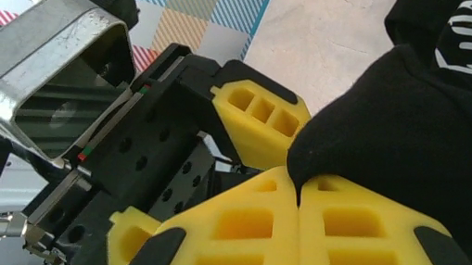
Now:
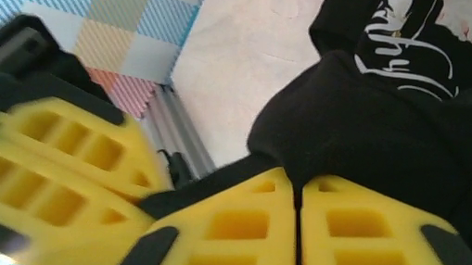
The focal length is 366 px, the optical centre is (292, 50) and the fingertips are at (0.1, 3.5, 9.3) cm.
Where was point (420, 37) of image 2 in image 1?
out of view
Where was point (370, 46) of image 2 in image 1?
[453, 40]
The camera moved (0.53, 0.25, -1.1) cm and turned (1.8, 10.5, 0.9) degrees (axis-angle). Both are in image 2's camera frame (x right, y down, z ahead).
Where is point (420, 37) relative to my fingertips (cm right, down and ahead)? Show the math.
Match in image 1: out of view, so can't triangulate
Depth by eye ≈ 23.4 cm
Right of the camera = (x − centre x) × depth ÷ focal length = (420 − 292) × 23.4 ÷ 366 = 8.2 cm
Down from the camera = (y − centre y) × depth ÷ focal length = (37 − 50) × 23.4 ÷ 366 = -0.8 cm
Offset = (right, down, depth) − fingertips = (8.2, -0.8, 23.4) − (0.1, 3.5, 9.3) = (8.1, -4.3, 14.1) cm
Is that point where the fingertips would close? no
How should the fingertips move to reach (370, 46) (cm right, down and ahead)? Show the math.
Match in image 1: (453, 40)
Lens distortion: small
Without the rotation = (453, 40) rotated by (-1.8, -10.5, -0.9) degrees = (378, 50)
Shift in x = 378 − 370 = 8 px, too small to triangulate
Depth by eye ≈ 23.3 cm
Right of the camera = (x − centre x) × depth ÷ focal length = (370 − 292) × 23.3 ÷ 366 = 5.0 cm
Down from the camera = (y − centre y) × depth ÷ focal length = (46 − 50) × 23.3 ÷ 366 = -0.3 cm
Offset = (right, down, depth) − fingertips = (5.0, -0.3, 23.3) − (0.1, 3.5, 9.3) = (4.9, -3.8, 14.0) cm
Is that point where the fingertips would close? no
